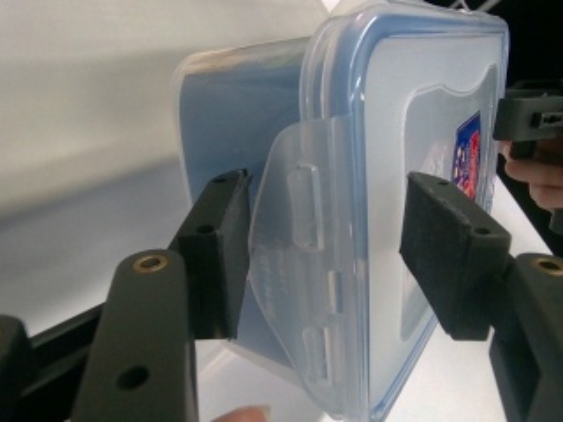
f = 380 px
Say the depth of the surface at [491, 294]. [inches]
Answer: approximately 3.0 in
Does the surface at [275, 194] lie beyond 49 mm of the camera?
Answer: yes
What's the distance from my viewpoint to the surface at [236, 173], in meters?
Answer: approximately 0.105 m
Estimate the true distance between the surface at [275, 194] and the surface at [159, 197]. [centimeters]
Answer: approximately 10.4 cm
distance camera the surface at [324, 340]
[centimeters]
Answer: approximately 11.2 cm
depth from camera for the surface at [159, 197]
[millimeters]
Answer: approximately 191 mm
